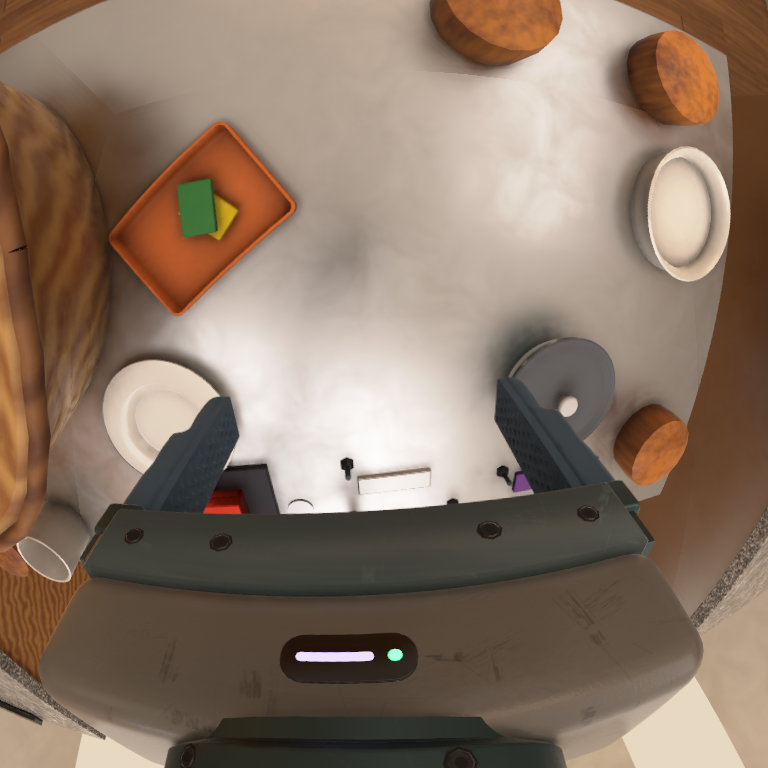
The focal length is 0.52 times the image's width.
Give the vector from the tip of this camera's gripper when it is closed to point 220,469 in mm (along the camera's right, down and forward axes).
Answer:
(-54, 22, -23)

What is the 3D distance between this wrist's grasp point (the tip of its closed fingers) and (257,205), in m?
0.23

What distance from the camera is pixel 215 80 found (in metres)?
0.24

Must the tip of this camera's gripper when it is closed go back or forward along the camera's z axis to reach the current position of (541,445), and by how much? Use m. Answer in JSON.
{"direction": "back", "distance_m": 0.048}

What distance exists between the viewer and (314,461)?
1.357ft

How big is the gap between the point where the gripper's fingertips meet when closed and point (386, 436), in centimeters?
25.2

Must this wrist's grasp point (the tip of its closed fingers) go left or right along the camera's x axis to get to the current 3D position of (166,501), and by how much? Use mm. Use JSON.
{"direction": "left", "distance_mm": 53}

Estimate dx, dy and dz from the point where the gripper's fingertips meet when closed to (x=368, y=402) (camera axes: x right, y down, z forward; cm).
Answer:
(-0.7, 0.8, 22.7)

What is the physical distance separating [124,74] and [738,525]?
168.0cm

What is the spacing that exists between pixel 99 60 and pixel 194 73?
105mm

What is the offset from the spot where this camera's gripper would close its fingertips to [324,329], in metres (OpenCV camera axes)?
(-0.045, -0.059, 0.189)

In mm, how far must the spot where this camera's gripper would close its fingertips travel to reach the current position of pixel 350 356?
208

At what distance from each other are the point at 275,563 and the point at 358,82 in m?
0.34

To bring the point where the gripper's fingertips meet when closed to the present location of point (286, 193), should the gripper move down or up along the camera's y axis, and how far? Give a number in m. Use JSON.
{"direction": "up", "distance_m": 0.157}

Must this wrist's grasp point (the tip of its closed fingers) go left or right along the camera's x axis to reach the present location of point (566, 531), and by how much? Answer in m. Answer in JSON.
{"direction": "right", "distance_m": 0.042}

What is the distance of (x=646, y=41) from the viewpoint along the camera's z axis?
22.5 centimetres

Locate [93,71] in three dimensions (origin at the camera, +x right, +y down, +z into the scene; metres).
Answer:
(-0.260, -0.279, 0.209)

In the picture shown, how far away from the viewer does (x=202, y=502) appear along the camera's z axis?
0.12 m

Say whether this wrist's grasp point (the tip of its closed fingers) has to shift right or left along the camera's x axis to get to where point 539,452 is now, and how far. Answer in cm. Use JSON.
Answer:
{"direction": "right", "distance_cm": 5.6}

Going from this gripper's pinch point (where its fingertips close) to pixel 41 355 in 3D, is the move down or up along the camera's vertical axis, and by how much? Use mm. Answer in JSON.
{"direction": "up", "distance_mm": 26}
